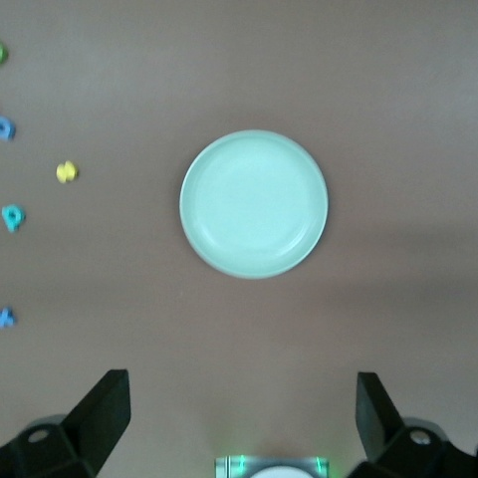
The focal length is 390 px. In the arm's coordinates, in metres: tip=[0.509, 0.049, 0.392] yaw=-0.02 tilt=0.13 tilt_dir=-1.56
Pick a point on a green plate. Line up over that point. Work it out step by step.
Green plate: pixel (255, 203)
Going straight down, the gripper lands at: (260, 215)
Error right in the picture ≈ -0.006 m
Error up in the picture ≈ 0.017 m
Picture right, in the arm's axes = (cos(yaw), sin(yaw)) = (cos(-0.02), sin(-0.02)) = (1.000, -0.020)
Picture up, in the arm's axes = (-sin(yaw), cos(yaw)) = (0.020, 1.000)
Move = error right × picture right + error up × picture up = -0.006 × (1.000, -0.020) + 0.017 × (0.020, 1.000) = (-0.006, 0.017) m
Target = tip + move = (0.509, 0.049) + (-0.006, 0.017) = (0.503, 0.066) m
Length of the move = √((-0.006)² + 0.017²) = 0.018 m
Lined up to begin with (within 0.02 m)? 0.018 < 0.02, so yes
